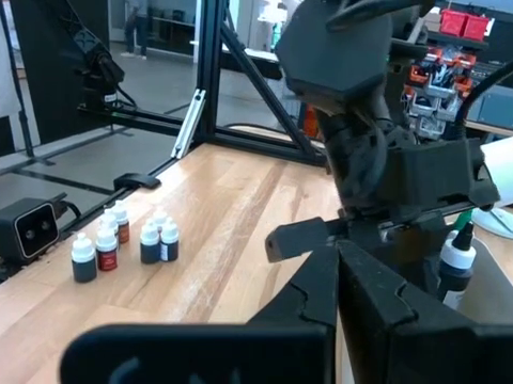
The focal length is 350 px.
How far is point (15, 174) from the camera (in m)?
2.07
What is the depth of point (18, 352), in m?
0.25
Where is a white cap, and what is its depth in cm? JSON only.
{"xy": [82, 246], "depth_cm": 31.0}
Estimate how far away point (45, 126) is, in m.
2.36
